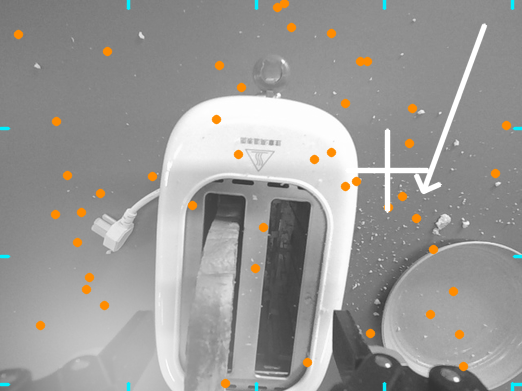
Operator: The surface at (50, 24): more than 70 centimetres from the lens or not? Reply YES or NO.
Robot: NO
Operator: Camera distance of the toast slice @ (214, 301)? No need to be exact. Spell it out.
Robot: fourteen centimetres
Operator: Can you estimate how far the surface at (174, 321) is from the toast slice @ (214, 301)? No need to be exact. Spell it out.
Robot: nine centimetres
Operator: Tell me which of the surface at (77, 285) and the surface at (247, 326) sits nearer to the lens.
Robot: the surface at (247, 326)
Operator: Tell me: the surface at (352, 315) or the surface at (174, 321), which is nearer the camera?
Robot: the surface at (174, 321)
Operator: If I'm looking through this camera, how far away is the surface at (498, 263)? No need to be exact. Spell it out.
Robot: thirty-six centimetres
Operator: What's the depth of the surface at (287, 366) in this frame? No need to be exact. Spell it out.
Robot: twenty-two centimetres
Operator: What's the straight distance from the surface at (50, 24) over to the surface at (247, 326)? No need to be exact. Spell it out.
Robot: thirty-five centimetres
